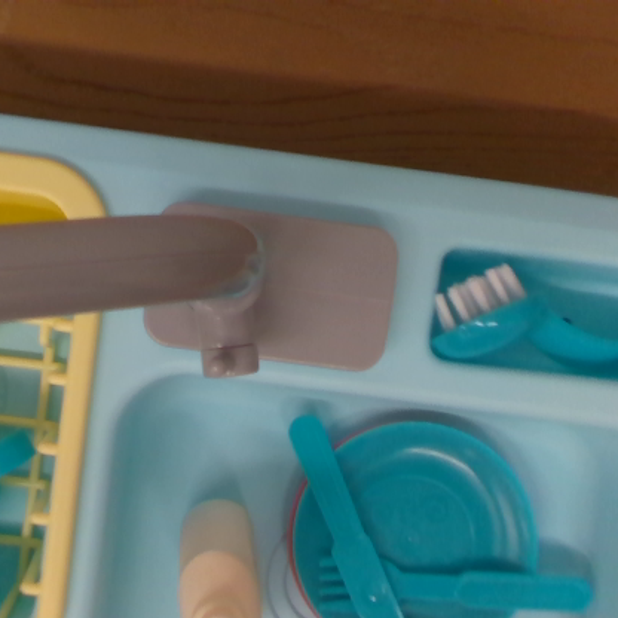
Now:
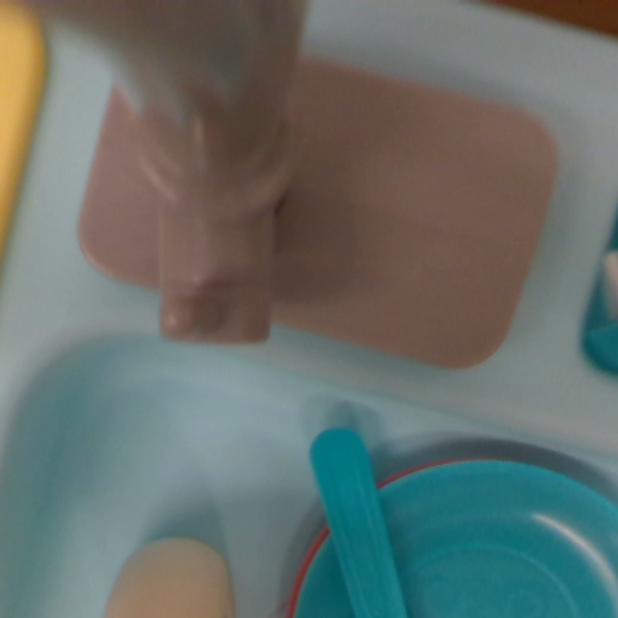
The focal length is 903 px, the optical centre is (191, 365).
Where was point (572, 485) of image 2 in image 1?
[451, 430]
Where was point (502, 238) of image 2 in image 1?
[374, 298]
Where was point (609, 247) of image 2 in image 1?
[437, 291]
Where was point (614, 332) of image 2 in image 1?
[446, 338]
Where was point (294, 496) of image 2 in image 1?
[283, 463]
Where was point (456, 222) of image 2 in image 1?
[348, 292]
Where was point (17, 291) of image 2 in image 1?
[111, 360]
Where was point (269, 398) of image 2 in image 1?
[258, 403]
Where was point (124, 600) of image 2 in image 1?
[189, 536]
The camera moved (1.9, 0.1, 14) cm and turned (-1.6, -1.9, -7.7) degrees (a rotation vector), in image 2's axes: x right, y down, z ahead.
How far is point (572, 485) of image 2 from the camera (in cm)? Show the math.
In image 1: (451, 430)
Lens distortion: small
Without the rotation = (451, 430) rotated by (1.6, 1.9, 7.7) degrees = (474, 442)
Disparity in x = 474 - 572 = -98 px
Pixels from centre = 474 - 191 = 283 px
Depth = (focal length * move right - pixels from centre * move ahead) / disparity = (903 * 1.9 - 283 * 14) / (-98) = (1715.7 - 3962) / (-98) = -2246.3 / (-98) = 22.9 cm
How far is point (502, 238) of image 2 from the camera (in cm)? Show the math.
In image 1: (374, 298)
Lens distortion: small
Without the rotation = (374, 298) rotated by (1.6, 1.9, 7.7) degrees = (415, 299)
Disparity in x = 415 - 502 = -87 px
Pixels from centre = 415 - 191 = 224 px
Depth = (focal length * move right - pixels from centre * move ahead) / disparity = (903 * 1.9 - 224 * 14) / (-87) = (1715.7 - 3136) / (-87) = -1420.3 / (-87) = 16.3 cm
